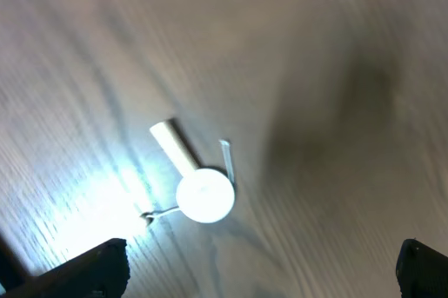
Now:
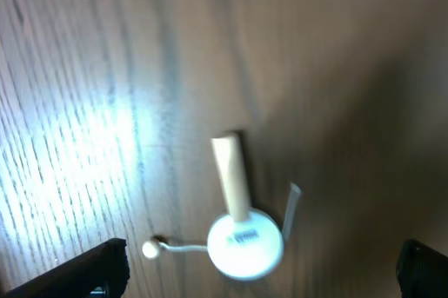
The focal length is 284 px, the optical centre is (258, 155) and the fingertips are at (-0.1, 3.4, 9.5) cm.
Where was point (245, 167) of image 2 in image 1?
[182, 140]
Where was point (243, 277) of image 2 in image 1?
[214, 220]
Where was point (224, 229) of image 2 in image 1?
[186, 189]
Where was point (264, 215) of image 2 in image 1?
[210, 169]
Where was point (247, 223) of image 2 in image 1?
[199, 179]
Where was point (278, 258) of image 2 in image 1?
[233, 196]
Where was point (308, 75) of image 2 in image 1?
[202, 64]
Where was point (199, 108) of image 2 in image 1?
[138, 113]
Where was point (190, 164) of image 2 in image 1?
[147, 154]
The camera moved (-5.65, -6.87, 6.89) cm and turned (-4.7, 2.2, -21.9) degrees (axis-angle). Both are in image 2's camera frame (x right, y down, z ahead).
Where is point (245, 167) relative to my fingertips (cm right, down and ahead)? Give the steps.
Match in image 1: (182, 140)
Lens distortion: small
Without the rotation = (182, 140) rotated by (4.7, -2.2, 21.9) degrees = (185, 87)
Disparity in y = 87 - 167 = -80 px
Pixels from centre = 87 - 155 = -68 px
Depth = (focal length * move down - pixels from centre * move ahead) / disparity = (284 * (-6.87) - (-68) * 6.89) / (-80) = (-1951.08 - (-468.52)) / (-80) = -1482.56 / (-80) = 18.5 cm
Right of the camera = (x - centre x) * depth / focal length = (245 - 258) * 18.5 / 284 = -0.8 cm
Down from the camera = (y - centre y) * depth / focal length = (167 - 155) * 18.5 / 284 = 0.8 cm
From the fingertips = (right, down, depth) - fingertips = (-0.8, 0.8, 18.5) - (-0.1, 3.4, 9.5) = (-0.7, -2.6, 9.0) cm
Would closing now pinch that exact spot? no
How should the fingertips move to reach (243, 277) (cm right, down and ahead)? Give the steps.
Match in image 1: (214, 220)
Lens distortion: small
Without the rotation = (214, 220) rotated by (4.7, -2.2, 21.9) degrees = (187, 174)
Disparity in y = 174 - 277 = -103 px
Pixels from centre = 174 - 155 = 19 px
Depth = (focal length * move down - pixels from centre * move ahead) / disparity = (284 * (-6.87) - 19 * 6.89) / (-103) = (-1951.08 - 130.91) / (-103) = -2081.99 / (-103) = 20.2 cm
Right of the camera = (x - centre x) * depth / focal length = (243 - 258) * 20.2 / 284 = -1.1 cm
Down from the camera = (y - centre y) * depth / focal length = (277 - 155) * 20.2 / 284 = 8.7 cm
From the fingertips = (right, down, depth) - fingertips = (-1.1, 8.7, 20.2) - (-0.1, 3.4, 9.5) = (-1.0, 5.3, 10.7) cm
Would closing now pinch that exact spot? no
